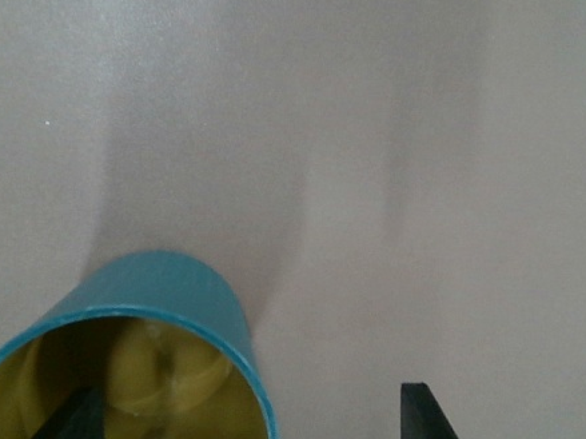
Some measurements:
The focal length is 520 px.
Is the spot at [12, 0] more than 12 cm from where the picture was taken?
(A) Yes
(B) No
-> A
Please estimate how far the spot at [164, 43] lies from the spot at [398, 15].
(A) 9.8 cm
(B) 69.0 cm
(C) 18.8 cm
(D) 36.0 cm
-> A
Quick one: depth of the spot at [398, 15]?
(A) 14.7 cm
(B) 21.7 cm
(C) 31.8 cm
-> B
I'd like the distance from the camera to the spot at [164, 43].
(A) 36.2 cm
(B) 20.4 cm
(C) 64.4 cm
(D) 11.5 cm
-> B
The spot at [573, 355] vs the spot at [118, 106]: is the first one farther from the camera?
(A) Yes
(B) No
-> A
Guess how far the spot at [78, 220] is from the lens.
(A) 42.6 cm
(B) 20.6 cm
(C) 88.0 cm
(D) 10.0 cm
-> B
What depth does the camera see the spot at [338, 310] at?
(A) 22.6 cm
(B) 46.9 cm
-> A
